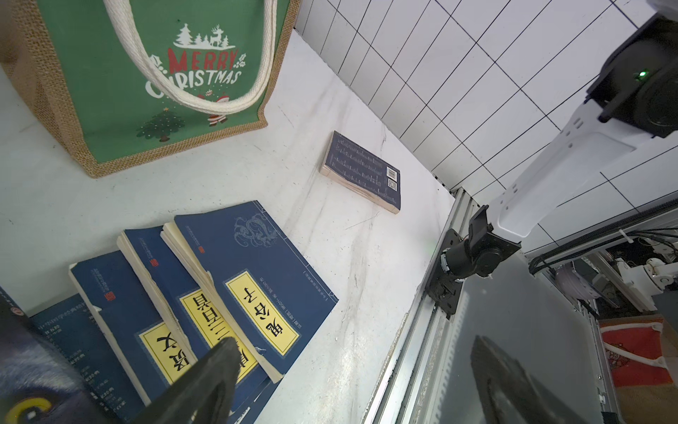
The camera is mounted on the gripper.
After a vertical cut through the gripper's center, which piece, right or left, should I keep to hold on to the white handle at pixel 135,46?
left

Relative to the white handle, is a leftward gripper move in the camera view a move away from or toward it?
toward

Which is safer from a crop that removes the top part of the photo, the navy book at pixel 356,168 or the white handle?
the navy book

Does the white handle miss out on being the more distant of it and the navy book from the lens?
yes

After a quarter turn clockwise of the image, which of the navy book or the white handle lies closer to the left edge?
the navy book

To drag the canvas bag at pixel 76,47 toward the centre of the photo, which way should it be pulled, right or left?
right

